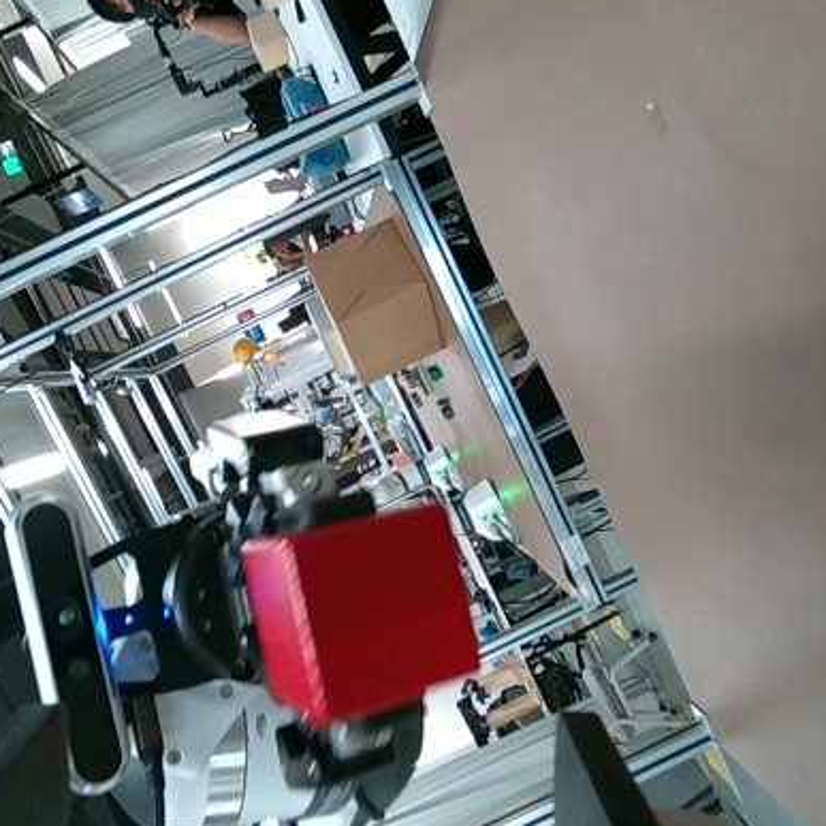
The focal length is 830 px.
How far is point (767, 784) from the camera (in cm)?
116.9
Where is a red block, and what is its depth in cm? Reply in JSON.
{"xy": [359, 602], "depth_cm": 19.1}
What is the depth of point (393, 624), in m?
0.191
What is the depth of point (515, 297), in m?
1.298
